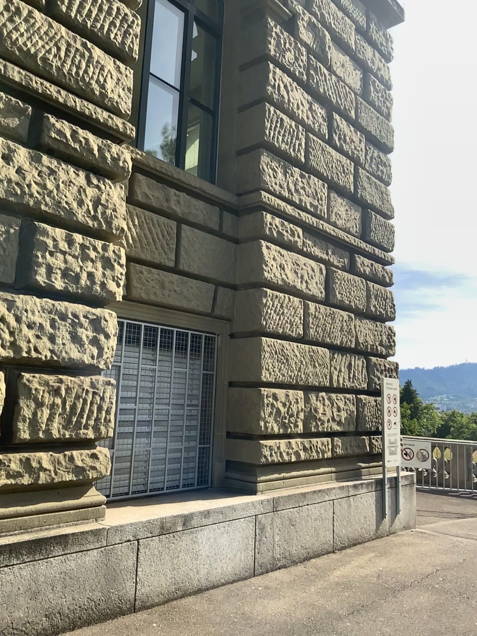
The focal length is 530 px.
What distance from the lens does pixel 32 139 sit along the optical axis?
3.65 meters

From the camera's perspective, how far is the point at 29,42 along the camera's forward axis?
365 cm

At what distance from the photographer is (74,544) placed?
3.44m

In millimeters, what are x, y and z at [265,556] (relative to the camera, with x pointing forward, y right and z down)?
(4746, 253, 2190)

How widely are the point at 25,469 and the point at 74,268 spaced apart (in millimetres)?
1384

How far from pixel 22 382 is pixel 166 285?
1.85m

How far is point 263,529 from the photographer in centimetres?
476

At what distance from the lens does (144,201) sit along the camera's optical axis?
472cm

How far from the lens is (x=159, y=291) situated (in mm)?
4879

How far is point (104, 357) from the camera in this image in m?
3.87

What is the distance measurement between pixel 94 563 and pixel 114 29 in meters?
4.00

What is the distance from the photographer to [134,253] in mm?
4551

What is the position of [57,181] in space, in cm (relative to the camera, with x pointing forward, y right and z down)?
(374, -127, -91)

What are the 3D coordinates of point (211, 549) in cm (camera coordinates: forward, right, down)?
(430, -21, 192)

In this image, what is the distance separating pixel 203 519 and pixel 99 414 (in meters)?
1.29

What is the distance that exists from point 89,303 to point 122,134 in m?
1.44

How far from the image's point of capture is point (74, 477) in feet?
11.8
